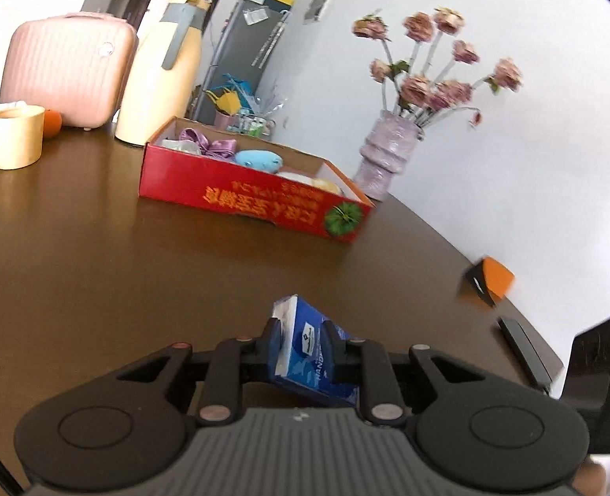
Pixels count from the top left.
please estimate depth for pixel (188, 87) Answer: Approx. 46.7 cm
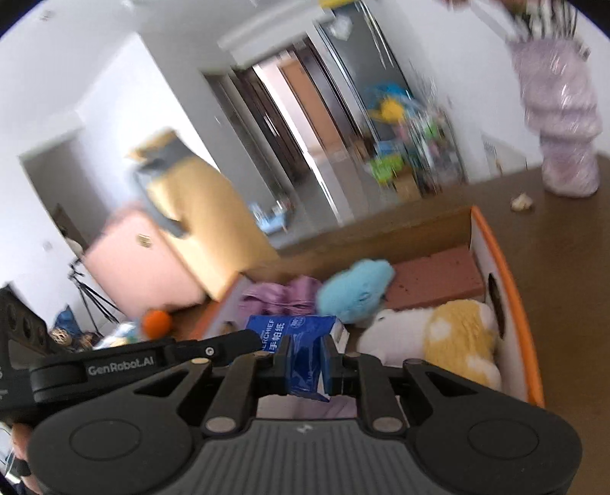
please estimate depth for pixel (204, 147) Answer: Approx. 237.4 cm
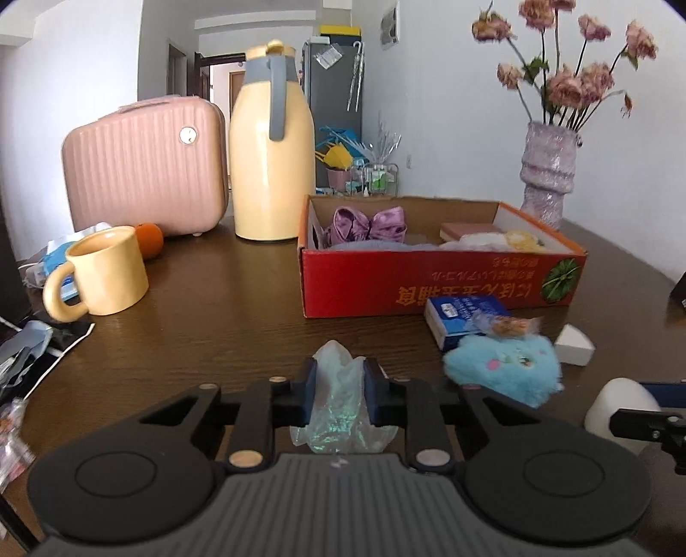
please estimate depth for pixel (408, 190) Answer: Approx. 189.8 cm
